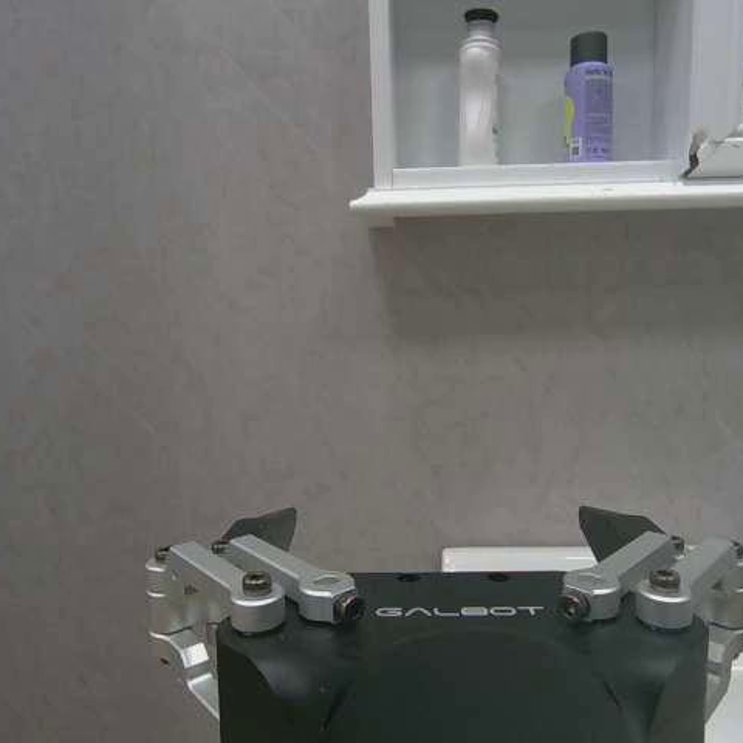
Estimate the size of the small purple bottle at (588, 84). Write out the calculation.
True size ≈ 11.9 cm
Endpoints: (588, 33), (588, 161)
Size in the image = 161 − 33 = 128 px
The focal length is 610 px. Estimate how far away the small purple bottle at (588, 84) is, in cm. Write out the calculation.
Distance = focal length × true size / size in the image = 610 × 11.9 / 128 = 56.7 cm
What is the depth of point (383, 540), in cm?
71.6
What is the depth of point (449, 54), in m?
0.63
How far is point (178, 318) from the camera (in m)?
0.69
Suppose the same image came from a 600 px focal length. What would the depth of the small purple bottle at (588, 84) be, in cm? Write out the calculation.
Distance = focal length × true size / size in the image = 600 × 11.9 / 128 = 55.8 cm
